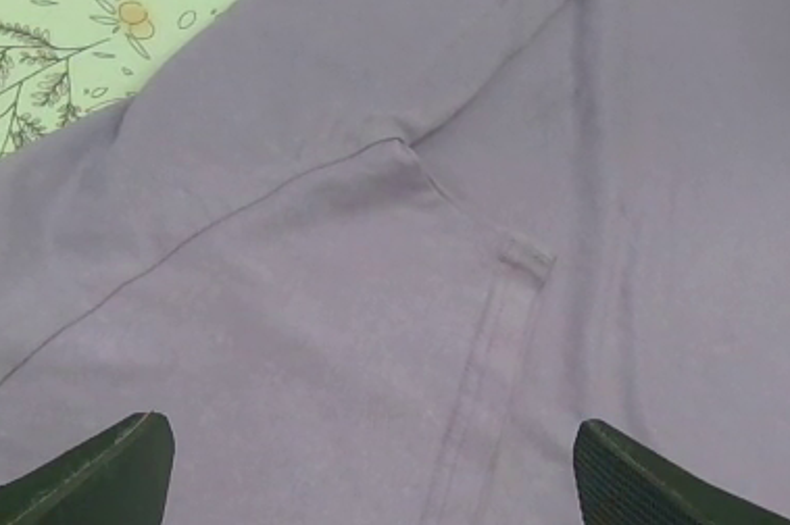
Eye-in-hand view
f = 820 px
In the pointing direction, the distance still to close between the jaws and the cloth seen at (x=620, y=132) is 232 millimetres.
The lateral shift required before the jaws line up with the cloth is 113 millimetres right.
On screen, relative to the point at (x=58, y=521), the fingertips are higher.
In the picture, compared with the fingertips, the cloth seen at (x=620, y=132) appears higher.
